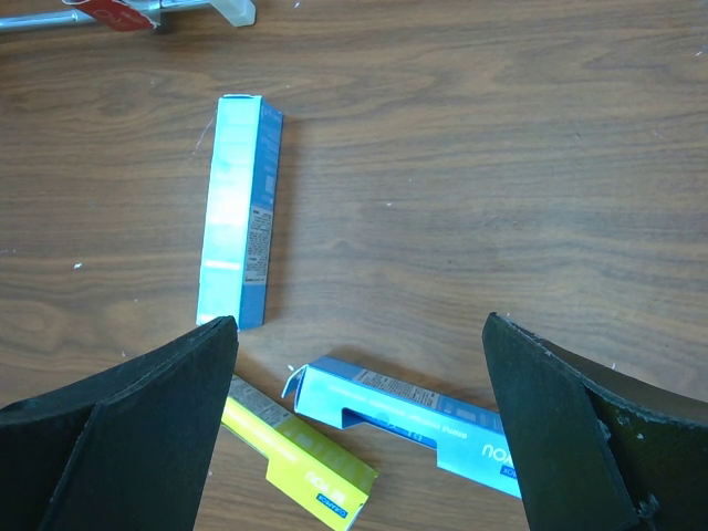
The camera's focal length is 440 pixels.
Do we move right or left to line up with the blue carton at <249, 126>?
left
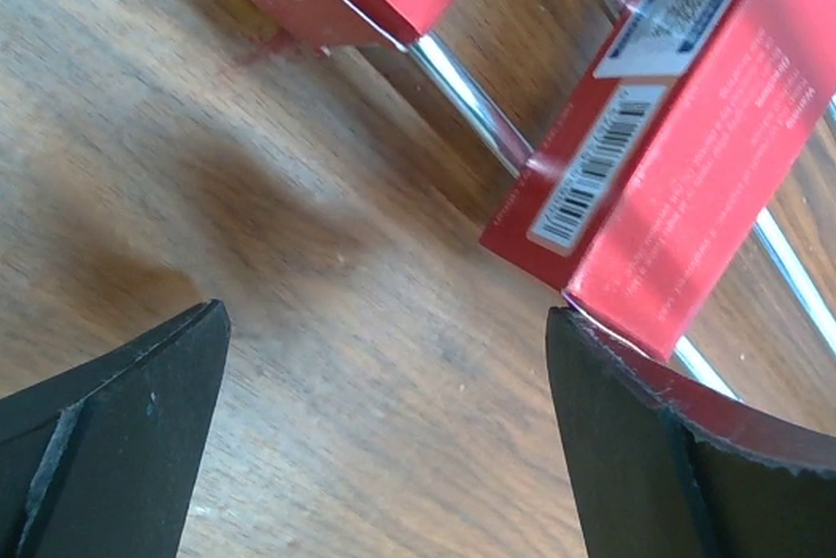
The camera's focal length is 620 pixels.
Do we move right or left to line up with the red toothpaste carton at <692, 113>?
right
